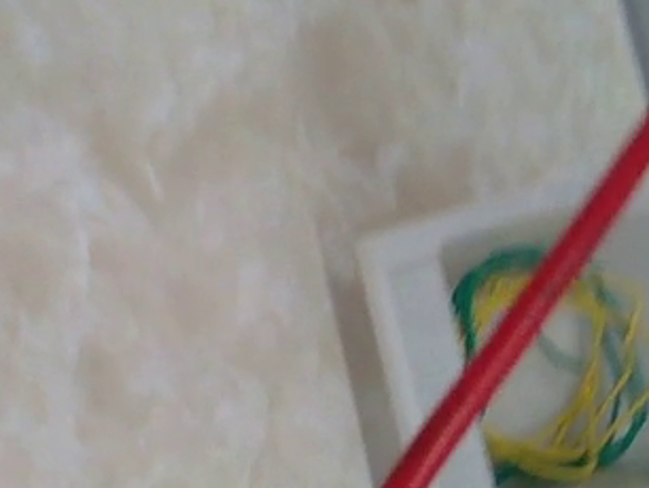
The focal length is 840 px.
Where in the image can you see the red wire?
(503, 336)

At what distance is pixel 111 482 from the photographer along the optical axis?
26.0cm

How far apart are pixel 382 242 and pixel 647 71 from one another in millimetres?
336

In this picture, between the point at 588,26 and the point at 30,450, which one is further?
the point at 588,26

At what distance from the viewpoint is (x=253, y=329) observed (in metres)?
0.312

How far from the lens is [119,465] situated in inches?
10.36

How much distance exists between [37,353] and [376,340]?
0.410ft

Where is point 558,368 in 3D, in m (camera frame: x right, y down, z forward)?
(0.110, 0.059, 0.406)

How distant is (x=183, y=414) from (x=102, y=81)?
0.407ft

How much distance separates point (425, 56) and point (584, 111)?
117mm

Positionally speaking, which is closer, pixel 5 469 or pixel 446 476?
pixel 5 469

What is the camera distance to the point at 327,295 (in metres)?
0.338

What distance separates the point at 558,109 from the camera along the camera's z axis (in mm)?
471

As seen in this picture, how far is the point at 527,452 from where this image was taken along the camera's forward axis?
1.166 ft

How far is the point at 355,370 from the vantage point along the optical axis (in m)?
0.334

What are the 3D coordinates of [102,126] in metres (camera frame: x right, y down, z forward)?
(-0.080, -0.042, 0.297)

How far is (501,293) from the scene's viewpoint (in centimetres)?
35.4

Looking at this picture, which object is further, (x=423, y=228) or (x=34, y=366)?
(x=423, y=228)
